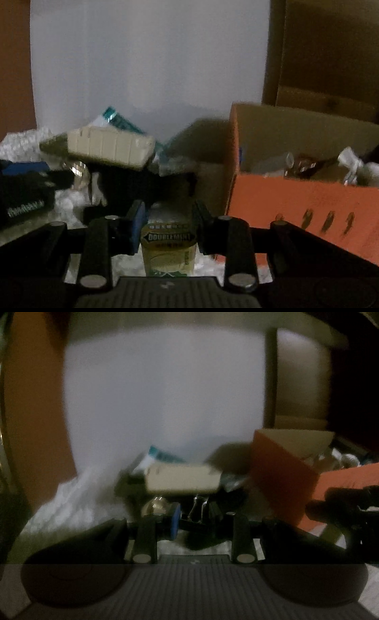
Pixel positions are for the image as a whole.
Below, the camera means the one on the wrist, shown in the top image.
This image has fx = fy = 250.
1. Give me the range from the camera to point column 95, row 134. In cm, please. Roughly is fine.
31
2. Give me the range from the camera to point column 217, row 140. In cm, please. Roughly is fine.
44
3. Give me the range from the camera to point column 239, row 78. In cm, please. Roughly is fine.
38
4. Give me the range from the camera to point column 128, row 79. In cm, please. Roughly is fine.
42
